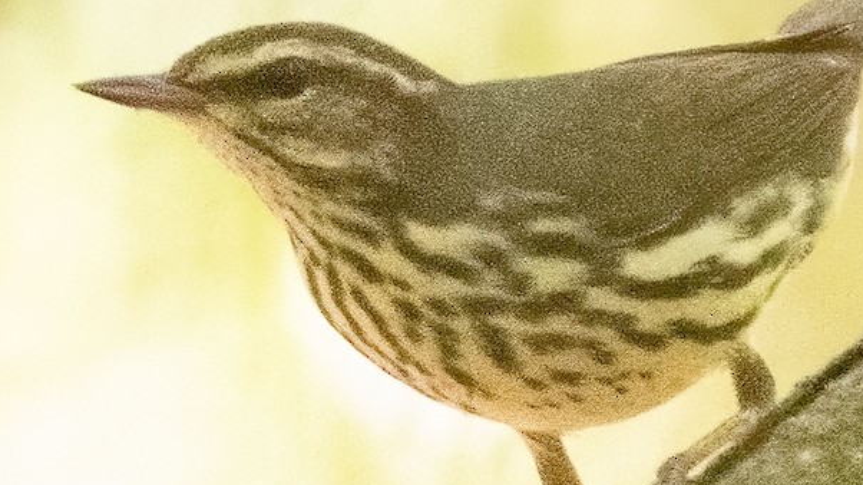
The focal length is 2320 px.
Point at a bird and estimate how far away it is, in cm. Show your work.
Pixel: (545, 210)
Edge pixels: (78, 85), (820, 223)
Size in the image = sqrt((820 - 78)^2 + (223 - 85)^2) = 755 px
True size ≈ 11.3 cm
Distance from the camera = focal length * true size / size in the image = 2320 * 11.3 / 755 = 34.7 cm
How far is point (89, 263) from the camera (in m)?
0.421
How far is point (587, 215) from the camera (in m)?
0.343
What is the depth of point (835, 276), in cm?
41.0
